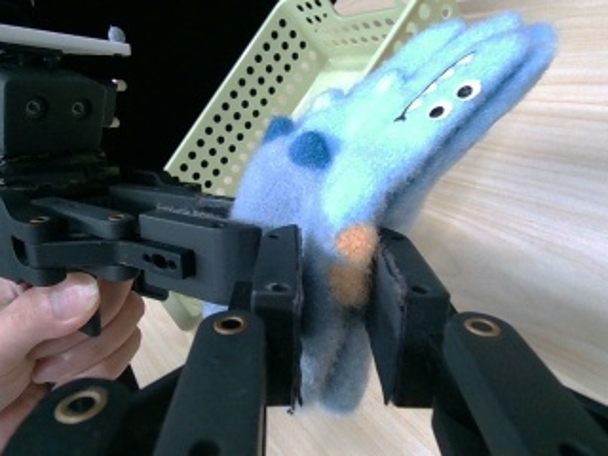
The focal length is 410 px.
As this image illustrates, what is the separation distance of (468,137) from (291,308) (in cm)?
5.2

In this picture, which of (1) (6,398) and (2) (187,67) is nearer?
(1) (6,398)

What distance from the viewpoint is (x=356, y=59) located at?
16.61 inches

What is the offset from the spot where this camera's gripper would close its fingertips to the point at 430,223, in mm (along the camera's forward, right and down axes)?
(159, 77, -10)

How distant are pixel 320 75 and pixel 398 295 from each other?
1.396ft

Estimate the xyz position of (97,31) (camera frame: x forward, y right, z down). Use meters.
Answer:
(0.806, -0.412, -0.393)

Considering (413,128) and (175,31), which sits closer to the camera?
(413,128)

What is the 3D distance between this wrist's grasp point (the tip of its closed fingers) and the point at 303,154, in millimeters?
27

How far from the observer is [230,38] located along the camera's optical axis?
94.7cm

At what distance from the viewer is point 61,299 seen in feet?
0.455

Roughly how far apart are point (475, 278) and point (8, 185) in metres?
0.227

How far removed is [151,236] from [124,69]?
86.4cm

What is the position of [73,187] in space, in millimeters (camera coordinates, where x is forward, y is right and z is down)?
(163, -93, -17)

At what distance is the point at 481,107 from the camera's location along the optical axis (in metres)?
0.085

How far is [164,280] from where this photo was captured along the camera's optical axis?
0.424 ft

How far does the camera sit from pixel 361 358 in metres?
0.097

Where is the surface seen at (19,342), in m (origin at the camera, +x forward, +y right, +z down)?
(0.145, -0.103, 0.042)

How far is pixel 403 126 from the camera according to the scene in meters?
0.090

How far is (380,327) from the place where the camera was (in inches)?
3.21

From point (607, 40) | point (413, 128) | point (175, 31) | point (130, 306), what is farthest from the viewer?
point (175, 31)

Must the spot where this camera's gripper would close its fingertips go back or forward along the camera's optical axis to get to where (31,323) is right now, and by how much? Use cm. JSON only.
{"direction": "forward", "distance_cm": 2.9}

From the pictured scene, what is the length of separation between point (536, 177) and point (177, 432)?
0.249 metres

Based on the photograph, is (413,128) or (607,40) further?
(607,40)

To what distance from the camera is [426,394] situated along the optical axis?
0.242 ft

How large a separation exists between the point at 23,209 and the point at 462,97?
136 mm

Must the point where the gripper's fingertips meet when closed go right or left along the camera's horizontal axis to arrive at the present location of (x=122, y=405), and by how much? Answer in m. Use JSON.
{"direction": "left", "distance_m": 0.028}

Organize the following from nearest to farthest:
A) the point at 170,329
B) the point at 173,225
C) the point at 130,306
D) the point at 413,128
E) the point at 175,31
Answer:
the point at 413,128 → the point at 173,225 → the point at 130,306 → the point at 170,329 → the point at 175,31
